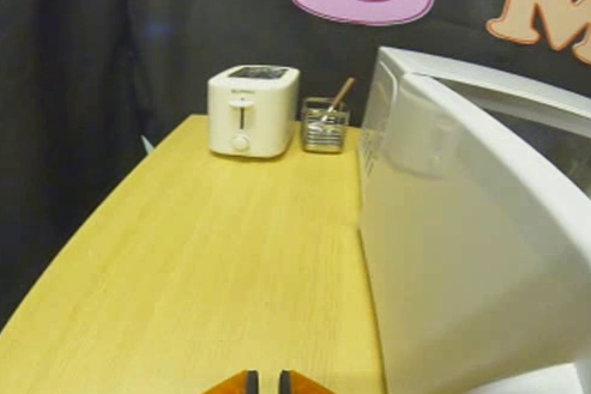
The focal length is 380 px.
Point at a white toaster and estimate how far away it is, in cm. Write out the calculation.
Pixel: (253, 110)
Opposite edges: (206, 111), (294, 111)
Span in the image = 294 − 206 = 88 px
Real span ≈ 13.4 cm
Depth = focal length × real span / span in the image = 380 × 13.4 / 88 = 57.9 cm
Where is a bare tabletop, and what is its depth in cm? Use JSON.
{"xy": [187, 283], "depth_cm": 37.6}
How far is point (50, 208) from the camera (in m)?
0.564
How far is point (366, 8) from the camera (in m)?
0.568
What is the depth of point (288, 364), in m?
0.306
